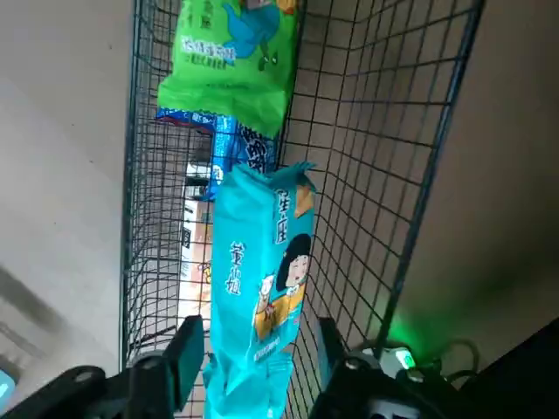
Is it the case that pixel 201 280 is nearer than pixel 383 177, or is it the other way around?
pixel 201 280

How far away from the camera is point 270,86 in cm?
14.4

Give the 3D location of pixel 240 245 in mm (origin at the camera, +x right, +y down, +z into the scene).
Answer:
(-18, 15, 150)

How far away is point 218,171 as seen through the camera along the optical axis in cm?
32.9

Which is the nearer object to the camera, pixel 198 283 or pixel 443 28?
pixel 198 283

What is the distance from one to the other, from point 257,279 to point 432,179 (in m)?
0.082

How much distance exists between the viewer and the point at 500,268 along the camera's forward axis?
670mm

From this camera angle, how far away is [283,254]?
0.155 meters

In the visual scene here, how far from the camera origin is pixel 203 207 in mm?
344

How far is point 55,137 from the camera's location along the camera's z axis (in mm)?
484

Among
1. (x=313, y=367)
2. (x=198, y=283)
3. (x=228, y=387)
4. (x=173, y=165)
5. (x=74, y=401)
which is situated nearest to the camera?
(x=74, y=401)

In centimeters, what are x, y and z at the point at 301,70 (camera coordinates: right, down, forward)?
(3.1, -21.1, 50.4)

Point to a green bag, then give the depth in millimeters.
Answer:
(235, 62), 133 millimeters

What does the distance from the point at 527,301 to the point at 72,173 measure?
2.920ft

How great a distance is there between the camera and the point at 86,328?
0.579 m

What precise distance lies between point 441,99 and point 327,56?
0.204m

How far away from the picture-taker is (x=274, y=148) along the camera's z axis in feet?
1.184

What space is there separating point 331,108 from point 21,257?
1.771 ft
